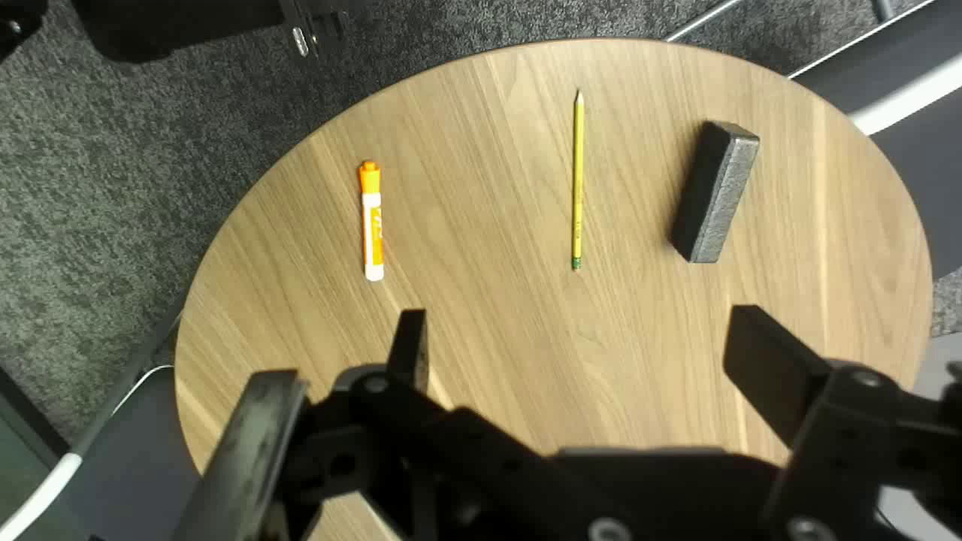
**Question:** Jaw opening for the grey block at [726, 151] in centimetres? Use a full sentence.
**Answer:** The estimated width of the grey block at [726, 151] is 5.3 centimeters.

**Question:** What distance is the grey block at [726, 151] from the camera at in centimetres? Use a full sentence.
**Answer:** The distance from the camera to the grey block at [726, 151] comes out to 48.8 centimeters.

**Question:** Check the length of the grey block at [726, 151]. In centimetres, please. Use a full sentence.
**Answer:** The physical length of the grey block at [726, 151] comes to roughly 13.2 centimeters.

